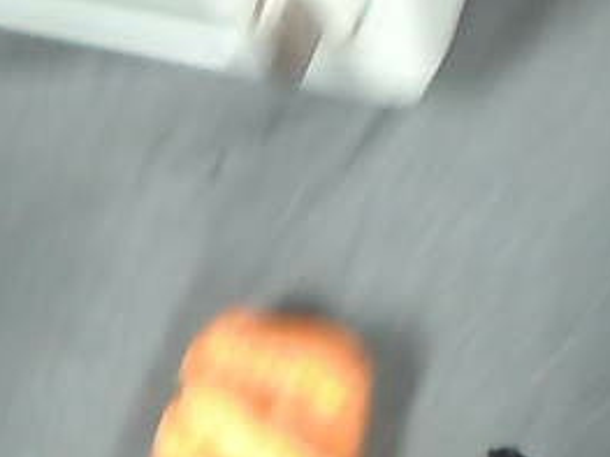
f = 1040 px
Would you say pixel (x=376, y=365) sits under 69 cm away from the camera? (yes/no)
yes
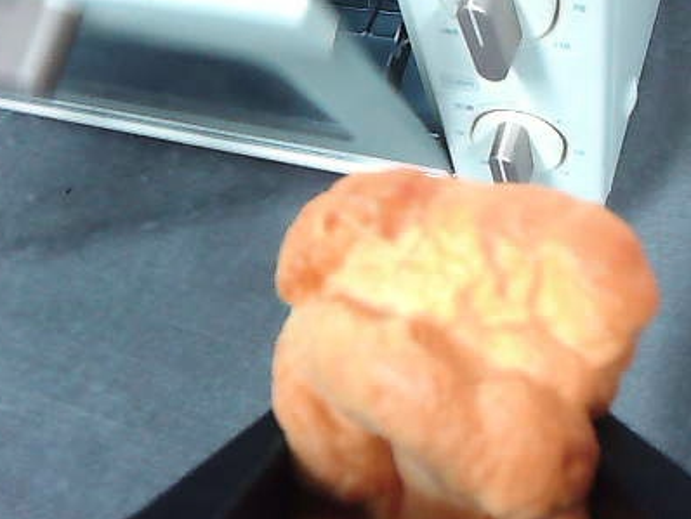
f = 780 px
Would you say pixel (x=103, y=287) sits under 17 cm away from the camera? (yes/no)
no
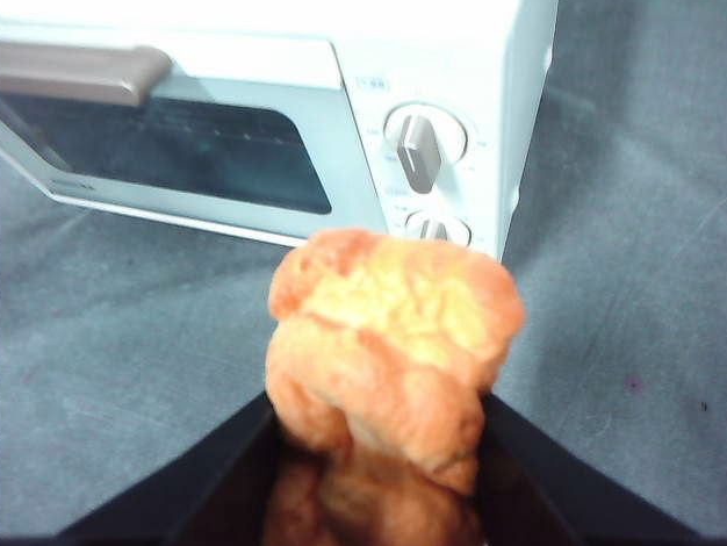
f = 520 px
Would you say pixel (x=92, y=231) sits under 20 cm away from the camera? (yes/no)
no
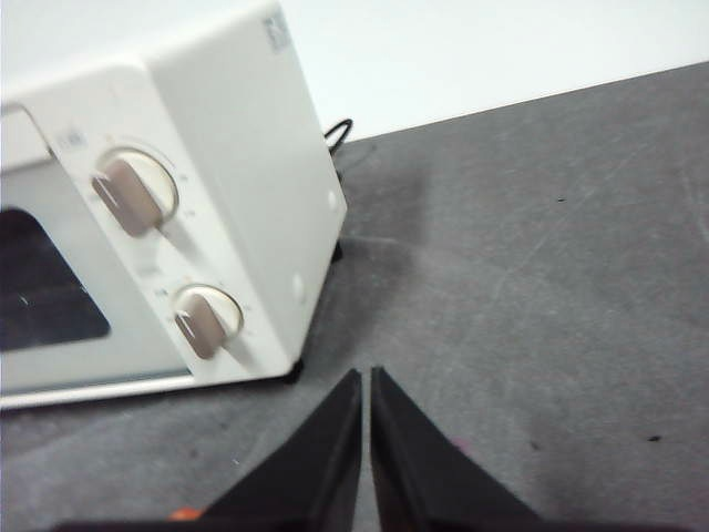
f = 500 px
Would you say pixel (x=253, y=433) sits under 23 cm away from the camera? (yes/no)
no
